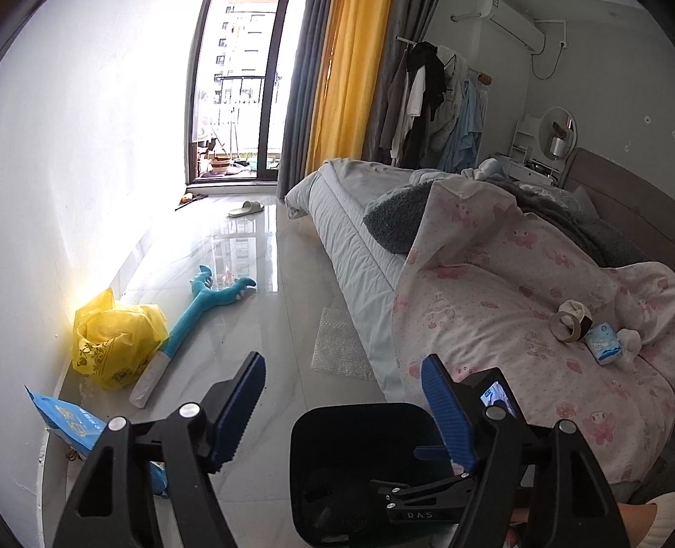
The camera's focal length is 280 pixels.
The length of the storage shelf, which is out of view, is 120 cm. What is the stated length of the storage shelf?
120 cm
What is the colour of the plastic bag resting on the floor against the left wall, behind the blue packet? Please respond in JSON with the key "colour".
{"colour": "yellow"}
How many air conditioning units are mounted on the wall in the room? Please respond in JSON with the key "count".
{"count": 1}
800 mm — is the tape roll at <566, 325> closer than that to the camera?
Yes
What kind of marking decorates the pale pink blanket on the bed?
Pink cartoon-like figures
